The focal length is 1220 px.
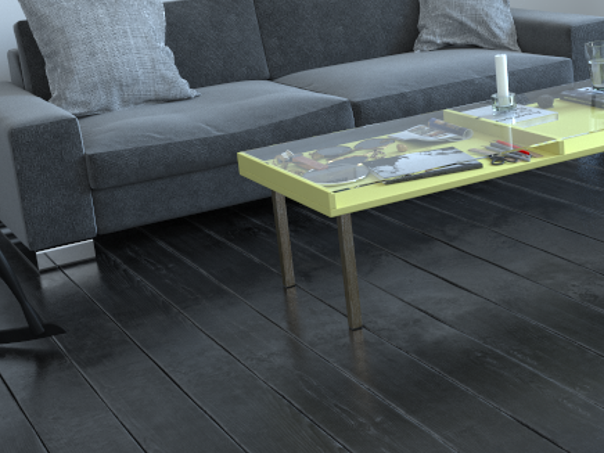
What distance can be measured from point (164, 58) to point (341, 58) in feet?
2.89

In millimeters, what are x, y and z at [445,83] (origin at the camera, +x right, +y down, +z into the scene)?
(524, -522, 4418)

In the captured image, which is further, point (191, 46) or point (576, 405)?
point (191, 46)

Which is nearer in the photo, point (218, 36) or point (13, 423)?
point (13, 423)

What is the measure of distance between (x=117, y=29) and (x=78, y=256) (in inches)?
35.2

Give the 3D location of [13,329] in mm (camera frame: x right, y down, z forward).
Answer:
(-772, 273, 3342)

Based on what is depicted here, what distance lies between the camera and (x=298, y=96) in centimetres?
433

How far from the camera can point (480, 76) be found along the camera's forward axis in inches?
176

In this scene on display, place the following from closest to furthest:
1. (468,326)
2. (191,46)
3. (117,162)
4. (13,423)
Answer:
(13,423)
(468,326)
(117,162)
(191,46)

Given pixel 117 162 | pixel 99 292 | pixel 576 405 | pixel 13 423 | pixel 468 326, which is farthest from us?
pixel 117 162

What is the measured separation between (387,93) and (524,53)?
738 millimetres

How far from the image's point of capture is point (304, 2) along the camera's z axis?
4.96m

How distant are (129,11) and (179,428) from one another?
7.06 ft

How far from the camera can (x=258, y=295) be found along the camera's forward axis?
3.52 meters

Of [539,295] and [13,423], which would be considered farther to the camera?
[539,295]

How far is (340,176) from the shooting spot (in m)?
11.1

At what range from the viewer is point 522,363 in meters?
2.84

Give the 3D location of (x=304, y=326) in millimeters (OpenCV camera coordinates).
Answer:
(7, 262, 3241)

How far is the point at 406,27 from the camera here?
16.8 feet

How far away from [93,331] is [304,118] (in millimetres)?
1193

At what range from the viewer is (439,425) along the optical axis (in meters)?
2.59

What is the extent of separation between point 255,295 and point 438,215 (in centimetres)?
84

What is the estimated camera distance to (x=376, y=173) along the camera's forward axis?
11000 millimetres
